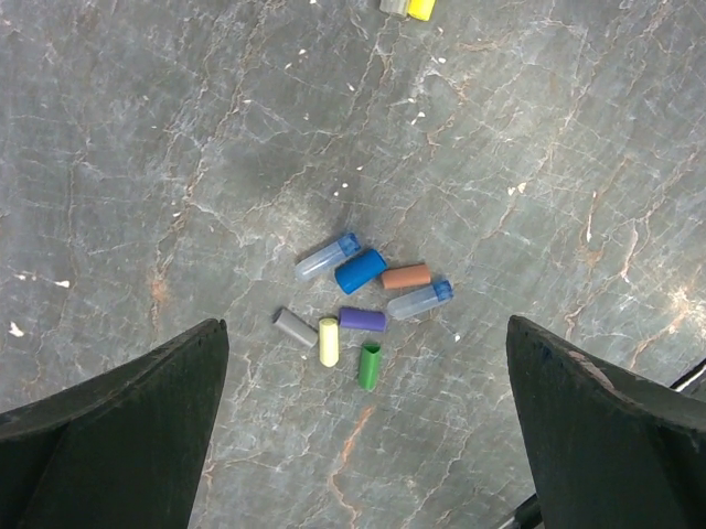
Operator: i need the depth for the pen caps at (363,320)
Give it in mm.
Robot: 311 millimetres
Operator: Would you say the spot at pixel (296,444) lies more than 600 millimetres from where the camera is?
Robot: No
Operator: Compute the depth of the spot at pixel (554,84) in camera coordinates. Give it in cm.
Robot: 27.4 centimetres
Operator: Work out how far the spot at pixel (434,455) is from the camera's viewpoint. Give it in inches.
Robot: 14.4 inches
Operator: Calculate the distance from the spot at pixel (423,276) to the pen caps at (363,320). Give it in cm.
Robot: 4.8 centimetres
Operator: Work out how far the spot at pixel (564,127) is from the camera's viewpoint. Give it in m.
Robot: 0.283 metres
